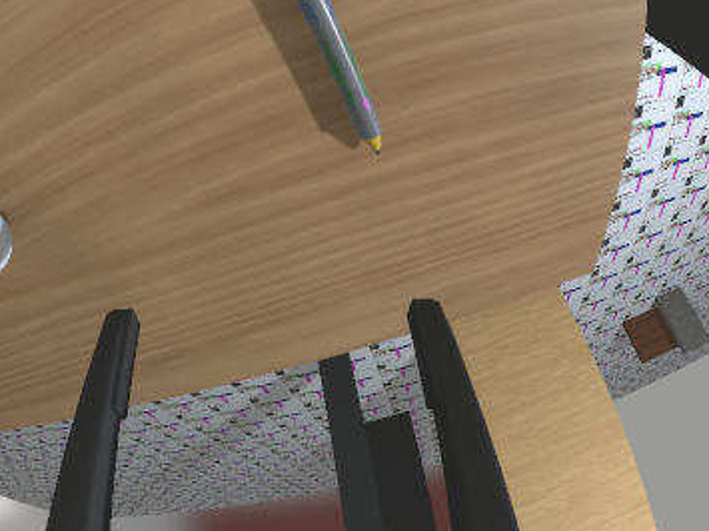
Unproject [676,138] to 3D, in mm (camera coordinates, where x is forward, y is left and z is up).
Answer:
(1356, -1249, 481)

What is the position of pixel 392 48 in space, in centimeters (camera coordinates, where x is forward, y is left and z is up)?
(15.3, -1.7, 8.0)

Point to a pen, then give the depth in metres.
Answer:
(330, 40), 0.136 metres

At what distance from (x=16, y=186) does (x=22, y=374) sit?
187 millimetres

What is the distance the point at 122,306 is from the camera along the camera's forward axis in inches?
8.86

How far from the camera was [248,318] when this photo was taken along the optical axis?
258 millimetres

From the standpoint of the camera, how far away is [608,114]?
19.6cm

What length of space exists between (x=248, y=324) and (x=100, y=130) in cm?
15.1

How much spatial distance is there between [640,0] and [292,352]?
0.29m

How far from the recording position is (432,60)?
0.524 feet

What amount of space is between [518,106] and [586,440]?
5.514 ft

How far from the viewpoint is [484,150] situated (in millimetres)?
200

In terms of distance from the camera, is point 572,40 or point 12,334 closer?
point 572,40

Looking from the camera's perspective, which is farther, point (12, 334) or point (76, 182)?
point (12, 334)

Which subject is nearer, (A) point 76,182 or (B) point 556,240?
(A) point 76,182

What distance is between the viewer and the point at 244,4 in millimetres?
127

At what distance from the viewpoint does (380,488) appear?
2.43 m

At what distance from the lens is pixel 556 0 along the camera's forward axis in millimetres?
147
